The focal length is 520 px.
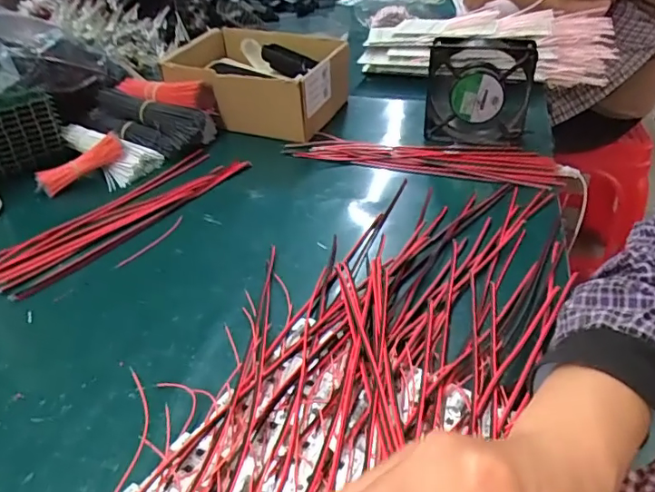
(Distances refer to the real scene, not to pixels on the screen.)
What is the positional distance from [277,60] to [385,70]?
196 mm

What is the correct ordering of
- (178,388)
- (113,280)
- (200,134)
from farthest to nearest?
(200,134) → (113,280) → (178,388)

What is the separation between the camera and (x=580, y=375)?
0.279 meters

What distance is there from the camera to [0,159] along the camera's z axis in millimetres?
601

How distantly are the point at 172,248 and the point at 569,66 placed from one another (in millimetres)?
613

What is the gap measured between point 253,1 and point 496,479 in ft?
4.388

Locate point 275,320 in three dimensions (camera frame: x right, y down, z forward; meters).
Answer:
(-0.041, 0.059, 0.407)

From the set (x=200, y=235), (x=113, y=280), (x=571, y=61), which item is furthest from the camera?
(x=571, y=61)

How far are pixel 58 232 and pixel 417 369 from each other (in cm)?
37.9

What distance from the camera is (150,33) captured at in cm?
100.6

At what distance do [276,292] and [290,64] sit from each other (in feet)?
1.454

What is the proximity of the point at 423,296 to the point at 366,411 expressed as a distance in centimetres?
12.6

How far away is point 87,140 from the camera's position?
2.121 feet

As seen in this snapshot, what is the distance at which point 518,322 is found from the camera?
391 millimetres

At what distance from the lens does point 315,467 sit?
0.991 feet

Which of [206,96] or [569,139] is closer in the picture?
[206,96]

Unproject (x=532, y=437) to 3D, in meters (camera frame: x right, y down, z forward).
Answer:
(0.098, 0.092, 0.248)

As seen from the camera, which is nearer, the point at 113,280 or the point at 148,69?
the point at 113,280

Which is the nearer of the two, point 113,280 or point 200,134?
point 113,280

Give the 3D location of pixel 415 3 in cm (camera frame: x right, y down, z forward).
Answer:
(24.8, -68.8, 147.0)

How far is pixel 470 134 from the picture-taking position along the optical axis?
66.9 centimetres

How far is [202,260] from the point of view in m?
0.486

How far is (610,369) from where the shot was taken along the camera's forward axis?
27.6 centimetres
